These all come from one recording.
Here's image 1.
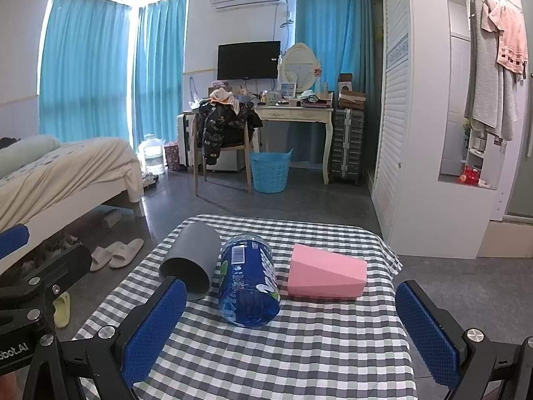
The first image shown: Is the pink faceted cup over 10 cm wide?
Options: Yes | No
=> No
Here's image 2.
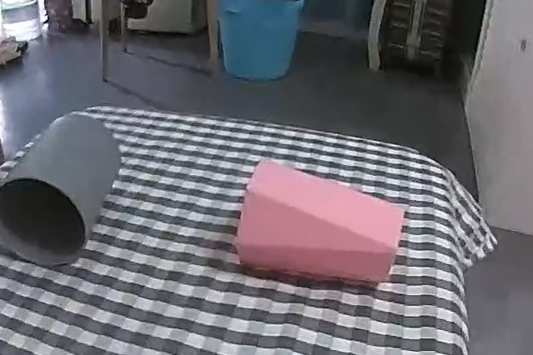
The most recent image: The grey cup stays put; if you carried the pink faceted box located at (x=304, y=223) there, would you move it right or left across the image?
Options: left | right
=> left
